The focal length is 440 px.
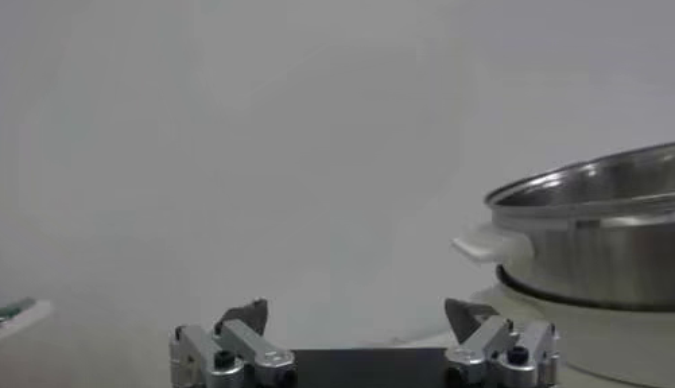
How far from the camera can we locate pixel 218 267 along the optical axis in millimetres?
686

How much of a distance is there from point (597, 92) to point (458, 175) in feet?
0.80

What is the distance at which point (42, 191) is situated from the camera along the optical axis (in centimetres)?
68.4

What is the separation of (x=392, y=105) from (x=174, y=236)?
0.39 meters

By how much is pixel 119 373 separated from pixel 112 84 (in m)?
0.46

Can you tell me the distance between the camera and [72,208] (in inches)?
26.95

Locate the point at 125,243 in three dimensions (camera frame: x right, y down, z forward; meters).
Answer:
(-0.331, 0.077, 0.686)

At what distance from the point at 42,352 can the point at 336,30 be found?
687mm

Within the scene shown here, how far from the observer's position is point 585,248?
300 mm

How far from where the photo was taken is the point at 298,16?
26.25 inches

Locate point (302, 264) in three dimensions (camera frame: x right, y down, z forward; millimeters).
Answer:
(-55, 110, 686)

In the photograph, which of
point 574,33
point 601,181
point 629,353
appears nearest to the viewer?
point 629,353

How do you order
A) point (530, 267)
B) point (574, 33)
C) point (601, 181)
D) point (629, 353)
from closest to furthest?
1. point (629, 353)
2. point (530, 267)
3. point (601, 181)
4. point (574, 33)

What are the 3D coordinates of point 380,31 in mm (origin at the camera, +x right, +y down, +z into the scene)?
(64, -243, 668)

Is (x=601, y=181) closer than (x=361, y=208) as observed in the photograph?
Yes

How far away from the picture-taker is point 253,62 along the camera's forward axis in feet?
2.20

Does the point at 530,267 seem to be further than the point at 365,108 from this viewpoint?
No

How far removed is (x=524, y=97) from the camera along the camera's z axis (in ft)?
2.21

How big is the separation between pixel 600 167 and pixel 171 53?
0.60 metres

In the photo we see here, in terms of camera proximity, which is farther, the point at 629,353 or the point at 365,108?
the point at 365,108

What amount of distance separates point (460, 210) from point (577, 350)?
0.36 meters

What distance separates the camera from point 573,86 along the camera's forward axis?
672mm

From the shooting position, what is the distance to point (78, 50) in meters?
0.67
